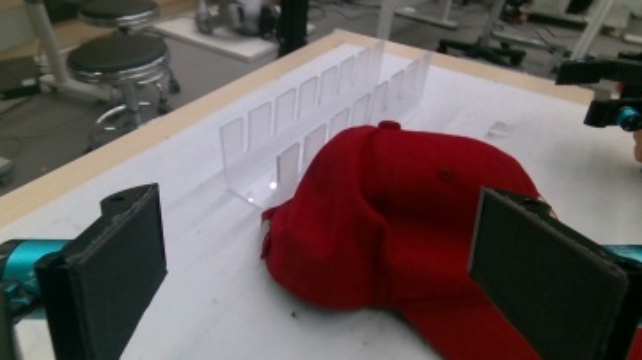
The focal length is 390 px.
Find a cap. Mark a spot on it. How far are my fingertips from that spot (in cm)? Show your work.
Where the fingertips would meet: pixel (313, 207), depth ≈ 11.2 cm
Cap: pixel (398, 213), depth ≈ 24.5 cm
Forward = object depth - fingertip depth = 24.5 - 11.2 = 13.3 cm
Right of the fingertips ≈ 6.7 cm
Down from the fingertips ≈ 1.2 cm
Distance = √(forward² + right² + down²) = √(13.3² + 6.7² + 1.2²) = 14.9 cm
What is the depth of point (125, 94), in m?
1.302
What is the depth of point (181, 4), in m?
2.781
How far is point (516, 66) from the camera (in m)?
2.260
